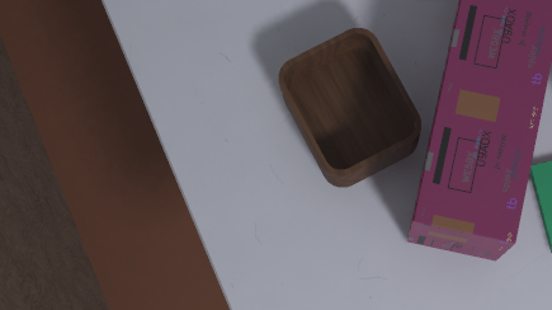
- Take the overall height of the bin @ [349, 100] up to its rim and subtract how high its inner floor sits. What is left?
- Approx. 1.6 in
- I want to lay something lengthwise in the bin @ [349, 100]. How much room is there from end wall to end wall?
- Approx. 3.7 in
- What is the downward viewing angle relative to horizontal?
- Approx. 75°
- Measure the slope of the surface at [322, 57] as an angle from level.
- Approx. 90°
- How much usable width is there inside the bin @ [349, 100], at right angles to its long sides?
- Approx. 3.0 in
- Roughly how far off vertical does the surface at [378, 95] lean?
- Approx. 90°
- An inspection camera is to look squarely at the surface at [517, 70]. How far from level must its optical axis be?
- Approx. 90°
